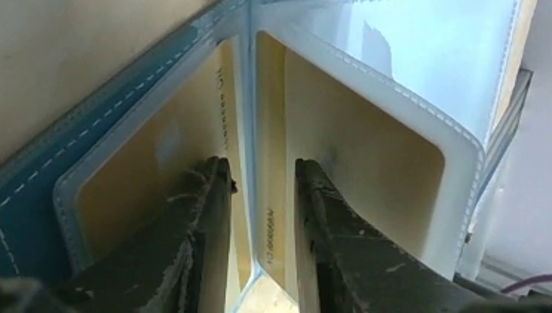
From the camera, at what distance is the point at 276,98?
0.493 ft

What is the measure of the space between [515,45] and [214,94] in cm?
47.5

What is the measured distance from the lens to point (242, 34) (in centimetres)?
14.6

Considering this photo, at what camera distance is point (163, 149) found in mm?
131

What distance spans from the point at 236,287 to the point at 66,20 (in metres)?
0.112

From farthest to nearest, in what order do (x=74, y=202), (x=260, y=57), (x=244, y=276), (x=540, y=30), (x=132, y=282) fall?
(x=540, y=30) → (x=244, y=276) → (x=260, y=57) → (x=74, y=202) → (x=132, y=282)

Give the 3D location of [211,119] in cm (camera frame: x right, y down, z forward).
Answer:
(-1.5, -0.9, 14.6)

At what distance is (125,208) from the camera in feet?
0.410

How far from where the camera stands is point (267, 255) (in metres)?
0.190

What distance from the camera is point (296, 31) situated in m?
0.141

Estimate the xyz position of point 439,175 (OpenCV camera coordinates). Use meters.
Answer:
(0.030, 0.003, 0.118)

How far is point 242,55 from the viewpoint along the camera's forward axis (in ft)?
0.488

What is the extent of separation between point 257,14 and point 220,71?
1.6 cm

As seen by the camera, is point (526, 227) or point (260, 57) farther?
point (526, 227)

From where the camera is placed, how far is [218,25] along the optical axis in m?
0.139

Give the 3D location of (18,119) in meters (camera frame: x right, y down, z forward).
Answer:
(-0.041, -0.006, 0.102)

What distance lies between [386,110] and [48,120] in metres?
0.062

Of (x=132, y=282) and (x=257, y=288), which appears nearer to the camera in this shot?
(x=132, y=282)

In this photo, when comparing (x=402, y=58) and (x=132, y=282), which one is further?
(x=402, y=58)

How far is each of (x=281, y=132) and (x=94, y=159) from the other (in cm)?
5.4

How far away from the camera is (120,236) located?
0.126 meters

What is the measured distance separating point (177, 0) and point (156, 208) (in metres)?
0.044

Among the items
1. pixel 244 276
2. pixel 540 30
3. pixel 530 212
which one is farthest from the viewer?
pixel 530 212
